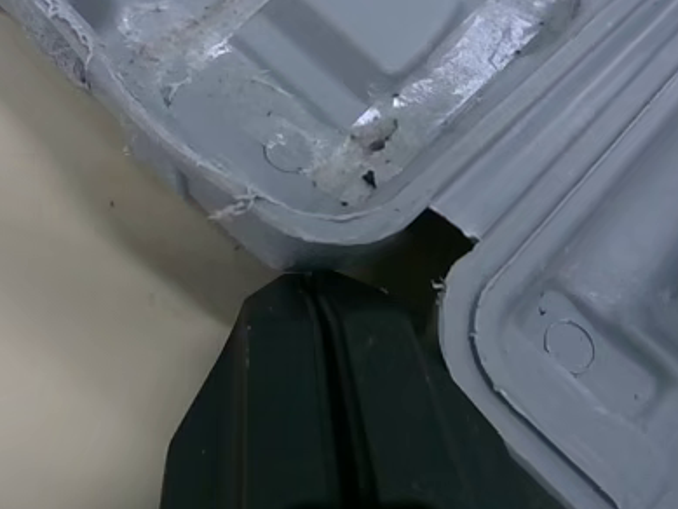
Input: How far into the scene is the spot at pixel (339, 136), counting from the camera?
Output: around 0.107 m
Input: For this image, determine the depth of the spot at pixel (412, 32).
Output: around 0.113 m
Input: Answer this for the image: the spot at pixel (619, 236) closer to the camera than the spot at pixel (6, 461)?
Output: no
